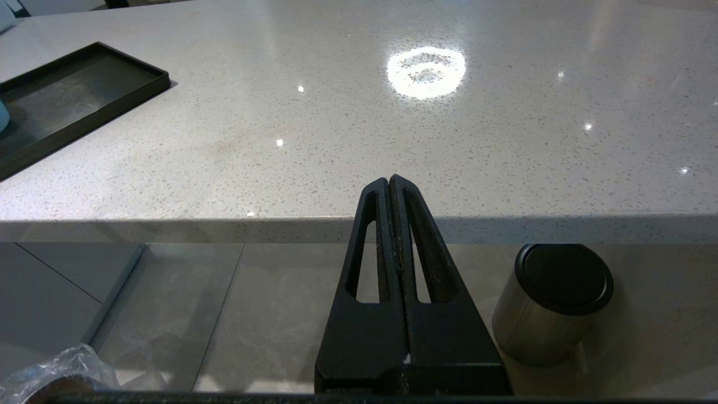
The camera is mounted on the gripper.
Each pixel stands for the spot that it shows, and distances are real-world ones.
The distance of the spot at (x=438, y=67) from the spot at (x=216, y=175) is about 29.2 cm.
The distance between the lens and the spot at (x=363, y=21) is 57.1 cm.
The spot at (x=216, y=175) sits 36.0 cm from the camera.
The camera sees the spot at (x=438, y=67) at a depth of 44.6 cm.
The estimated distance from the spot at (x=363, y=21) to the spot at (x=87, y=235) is 47.6 cm.
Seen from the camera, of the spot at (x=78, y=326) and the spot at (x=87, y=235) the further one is the spot at (x=78, y=326).
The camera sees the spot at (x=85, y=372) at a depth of 79.7 cm.
